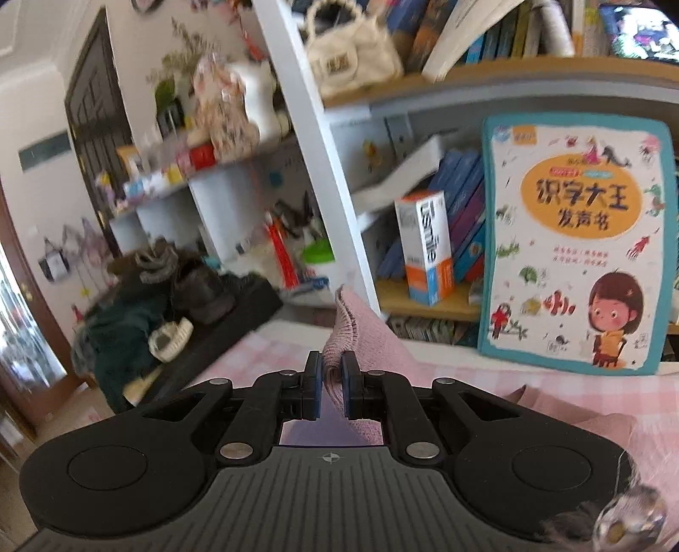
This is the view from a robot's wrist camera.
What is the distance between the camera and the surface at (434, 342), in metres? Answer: The depth is 0.417 metres.
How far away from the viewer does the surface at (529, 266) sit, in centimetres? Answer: About 29.7 centimetres from the camera.
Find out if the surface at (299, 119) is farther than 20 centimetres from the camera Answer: yes
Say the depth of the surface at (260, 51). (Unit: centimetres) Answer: Around 51.1 centimetres.
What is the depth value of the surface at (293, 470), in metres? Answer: The surface at (293, 470) sits about 0.051 metres away.
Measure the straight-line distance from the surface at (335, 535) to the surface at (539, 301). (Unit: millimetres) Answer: Roughly 346 millimetres in a straight line.
